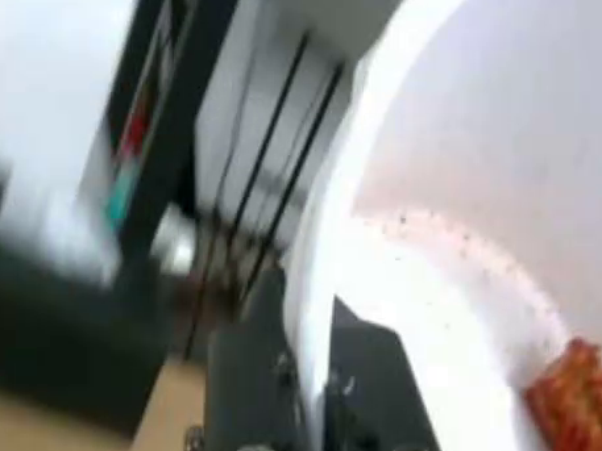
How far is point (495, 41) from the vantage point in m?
0.19

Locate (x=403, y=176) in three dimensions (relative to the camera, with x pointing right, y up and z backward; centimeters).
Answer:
(3.2, 1.1, -21.0)

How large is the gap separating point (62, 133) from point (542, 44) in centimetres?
47.4

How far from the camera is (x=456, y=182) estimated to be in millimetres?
220

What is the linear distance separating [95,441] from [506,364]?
0.41m

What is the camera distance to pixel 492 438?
0.709ft

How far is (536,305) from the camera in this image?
0.24 meters

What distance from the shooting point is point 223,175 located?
9.997 feet

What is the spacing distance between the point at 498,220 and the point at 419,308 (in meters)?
0.04

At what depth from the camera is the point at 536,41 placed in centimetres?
19.4

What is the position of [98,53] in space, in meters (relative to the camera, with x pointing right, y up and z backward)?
(-0.178, 0.113, -0.558)

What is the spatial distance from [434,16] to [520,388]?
117 mm

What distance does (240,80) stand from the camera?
2911 mm

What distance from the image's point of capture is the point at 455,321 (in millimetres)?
224

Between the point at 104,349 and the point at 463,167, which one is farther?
the point at 104,349

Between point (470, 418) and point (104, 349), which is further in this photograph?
point (104, 349)

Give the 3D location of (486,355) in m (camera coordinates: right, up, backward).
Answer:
(0.064, -0.034, -0.226)

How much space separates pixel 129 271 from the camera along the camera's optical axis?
57.7 cm

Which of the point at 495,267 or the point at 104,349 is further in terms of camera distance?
the point at 104,349

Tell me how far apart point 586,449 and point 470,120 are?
92 millimetres
